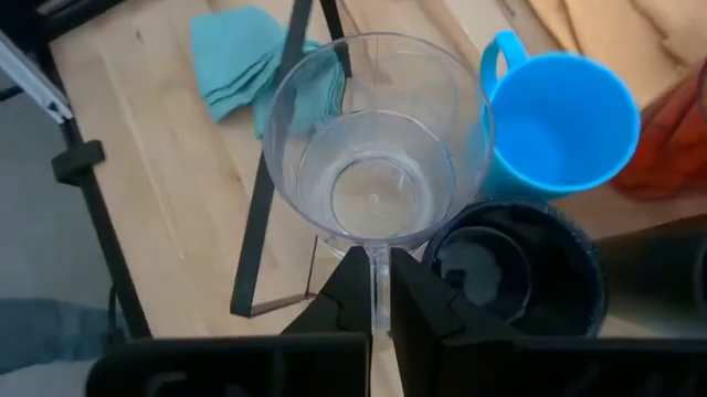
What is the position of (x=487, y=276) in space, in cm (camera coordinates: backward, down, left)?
(-28.5, 6.0, -10.9)

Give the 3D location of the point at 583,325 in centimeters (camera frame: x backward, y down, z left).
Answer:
(-20.2, 7.1, -13.2)

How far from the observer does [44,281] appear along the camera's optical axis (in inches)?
51.27

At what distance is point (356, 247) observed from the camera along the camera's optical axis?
104mm

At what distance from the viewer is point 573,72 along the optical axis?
0.22 m

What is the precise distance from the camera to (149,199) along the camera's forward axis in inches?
15.23

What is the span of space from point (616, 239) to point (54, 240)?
1680 millimetres

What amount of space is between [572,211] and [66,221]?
1620mm

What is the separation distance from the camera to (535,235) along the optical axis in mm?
240

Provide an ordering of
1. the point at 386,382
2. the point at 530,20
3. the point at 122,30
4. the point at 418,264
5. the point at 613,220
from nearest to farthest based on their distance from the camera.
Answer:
1. the point at 418,264
2. the point at 613,220
3. the point at 386,382
4. the point at 530,20
5. the point at 122,30

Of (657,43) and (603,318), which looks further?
(657,43)

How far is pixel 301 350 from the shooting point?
3.6cm

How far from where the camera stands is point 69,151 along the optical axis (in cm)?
39.9

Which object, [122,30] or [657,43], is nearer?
[657,43]

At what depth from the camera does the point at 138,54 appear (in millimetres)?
418

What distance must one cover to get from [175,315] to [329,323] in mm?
360

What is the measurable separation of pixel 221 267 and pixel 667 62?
1.557 ft

